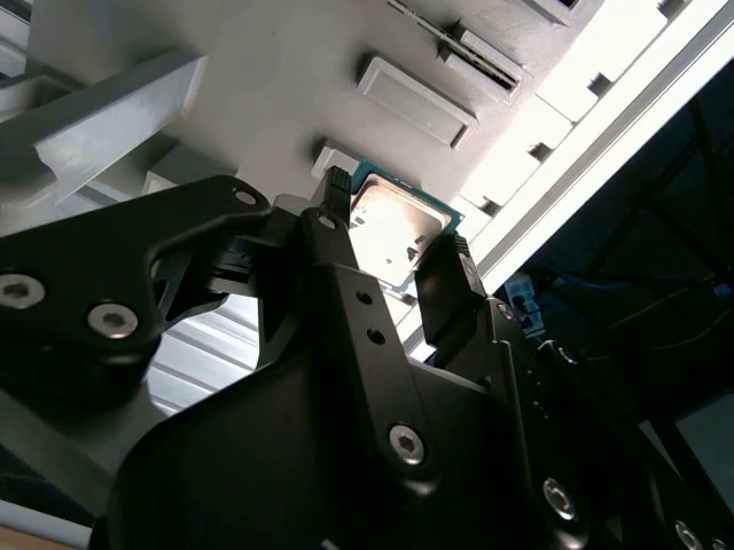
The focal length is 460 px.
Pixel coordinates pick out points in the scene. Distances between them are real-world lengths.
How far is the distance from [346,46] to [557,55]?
0.097 m

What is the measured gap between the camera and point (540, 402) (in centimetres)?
9.0

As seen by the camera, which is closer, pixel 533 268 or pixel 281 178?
pixel 281 178

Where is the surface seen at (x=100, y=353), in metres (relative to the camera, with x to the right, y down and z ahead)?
(-0.036, 0.011, 0.061)

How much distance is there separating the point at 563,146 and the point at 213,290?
204 millimetres

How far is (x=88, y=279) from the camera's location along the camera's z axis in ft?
0.228

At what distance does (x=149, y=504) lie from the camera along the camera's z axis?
0.052 meters

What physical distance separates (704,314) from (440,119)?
4.834ft

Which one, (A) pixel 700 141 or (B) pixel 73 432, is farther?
(A) pixel 700 141

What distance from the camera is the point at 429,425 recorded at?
2.76 inches

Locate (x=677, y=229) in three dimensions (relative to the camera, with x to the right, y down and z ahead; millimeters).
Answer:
(767, -105, 1105)

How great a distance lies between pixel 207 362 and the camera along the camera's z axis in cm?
34.1

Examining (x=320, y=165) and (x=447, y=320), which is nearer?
(x=447, y=320)

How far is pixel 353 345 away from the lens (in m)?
0.076

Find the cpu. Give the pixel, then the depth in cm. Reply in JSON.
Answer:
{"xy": [396, 235], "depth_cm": 14.8}

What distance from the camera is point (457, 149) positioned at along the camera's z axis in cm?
22.1

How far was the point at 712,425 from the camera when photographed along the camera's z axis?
1.065 metres

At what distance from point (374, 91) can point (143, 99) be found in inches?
3.84
